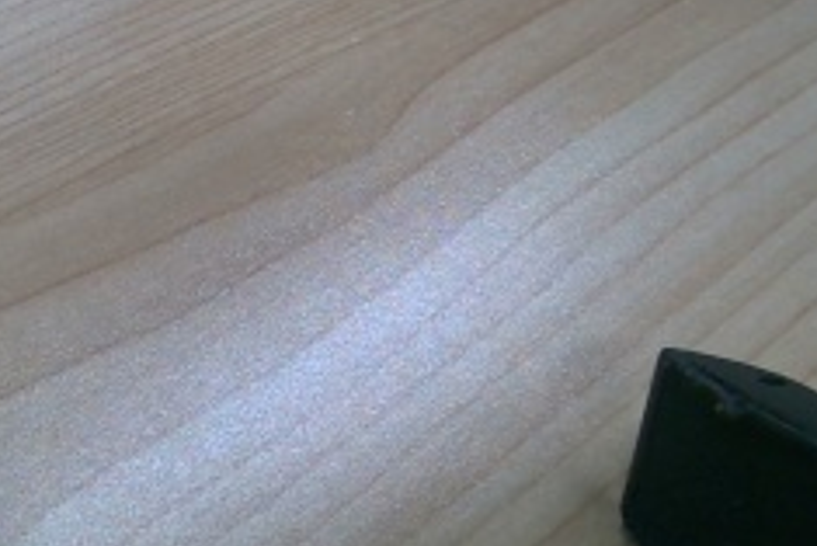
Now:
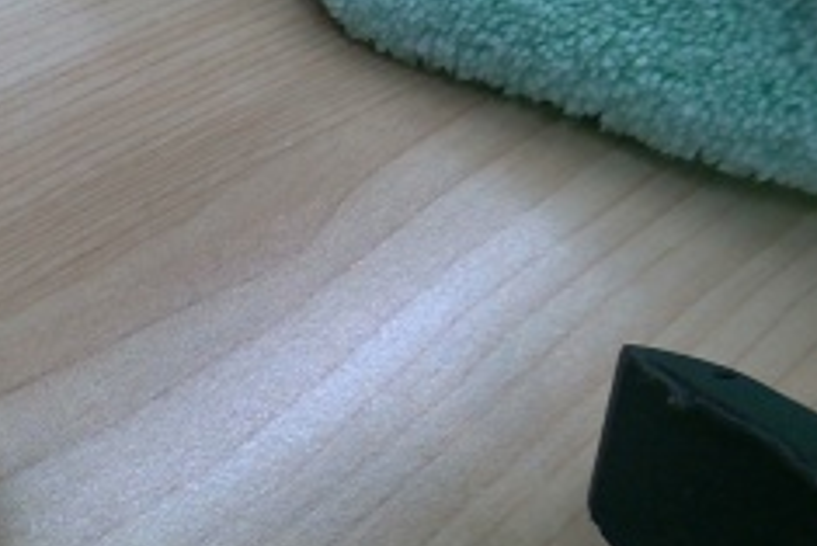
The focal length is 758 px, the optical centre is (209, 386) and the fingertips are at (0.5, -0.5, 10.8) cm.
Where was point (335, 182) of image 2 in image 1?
[406, 80]
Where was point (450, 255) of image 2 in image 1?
[531, 156]
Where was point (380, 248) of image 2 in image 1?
[458, 145]
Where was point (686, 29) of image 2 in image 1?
out of view
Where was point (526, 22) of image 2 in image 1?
out of view
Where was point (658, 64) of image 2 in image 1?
out of view
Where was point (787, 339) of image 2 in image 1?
out of view
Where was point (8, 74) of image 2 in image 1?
out of view
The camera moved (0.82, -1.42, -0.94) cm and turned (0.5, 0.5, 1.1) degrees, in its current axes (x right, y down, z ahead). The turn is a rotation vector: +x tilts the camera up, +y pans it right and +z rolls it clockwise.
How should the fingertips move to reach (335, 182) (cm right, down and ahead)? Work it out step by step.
Same point in image 1: (406, 80)
Lens distortion: small
Without the rotation = (406, 80) rotated by (-0.5, -0.5, -1.1) degrees = (392, 85)
Parallax in y = 85 − 182 = -97 px
Pixels from centre = 85 − 386 = -301 px
Depth = (focal length × move down − pixels from centre × move ahead) / parallax = (758 × (-1.42) − (-301) × (-0.94)) / (-97) = (-1076.36 − 282.94) / (-97) = -1359.3 / (-97) = 14.0 cm
Right of the camera = (x − centre x) × depth / focal length = (335 − 209) × 14.0 / 758 = 2.3 cm
Down from the camera = (y − centre y) × depth / focal length = (182 − 386) × 14.0 / 758 = -3.8 cm
From the fingertips = (right, down, depth) − fingertips = (2.3, -3.8, 14.0) − (0.5, -0.5, 10.8) = (1.8, -3.3, 3.2) cm
Is that point where the fingertips would close? no
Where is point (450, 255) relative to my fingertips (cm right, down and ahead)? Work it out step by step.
Same point in image 1: (531, 156)
Lens distortion: small
Without the rotation = (531, 156) rotated by (-0.5, -0.5, -1.1) degrees = (518, 158)
Parallax in y = 158 − 255 = -97 px
Pixels from centre = 158 − 386 = -228 px
Depth = (focal length × move down − pixels from centre × move ahead) / parallax = (758 × (-1.42) − (-228) × (-0.94)) / (-97) = (-1076.36 − 214.32) / (-97) = -1290.68 / (-97) = 13.3 cm
Right of the camera = (x − centre x) × depth / focal length = (450 − 209) × 13.3 / 758 = 4.2 cm
Down from the camera = (y − centre y) × depth / focal length = (255 − 386) × 13.3 / 758 = -2.3 cm
From the fingertips = (right, down, depth) − fingertips = (4.2, -2.3, 13.3) − (0.5, -0.5, 10.8) = (3.7, -1.8, 2.5) cm
Is that point where the fingertips would close? no
